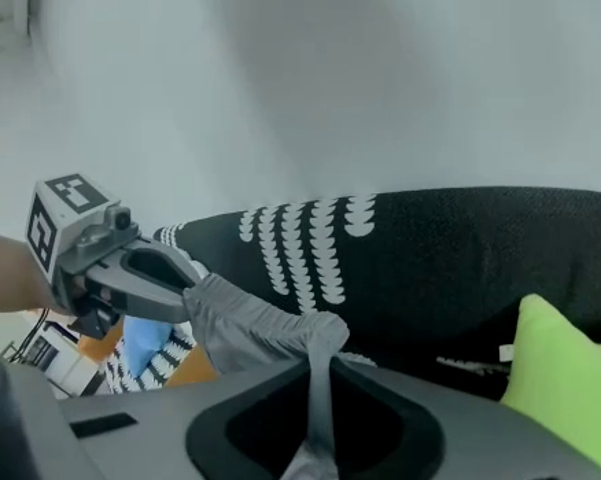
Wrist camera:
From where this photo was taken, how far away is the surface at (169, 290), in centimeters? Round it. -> 16
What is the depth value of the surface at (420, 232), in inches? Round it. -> 10
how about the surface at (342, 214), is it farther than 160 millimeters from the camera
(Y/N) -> Y
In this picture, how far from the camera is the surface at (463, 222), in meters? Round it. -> 0.21
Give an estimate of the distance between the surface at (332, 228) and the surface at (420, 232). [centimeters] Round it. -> 13
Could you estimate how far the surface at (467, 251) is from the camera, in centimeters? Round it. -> 21
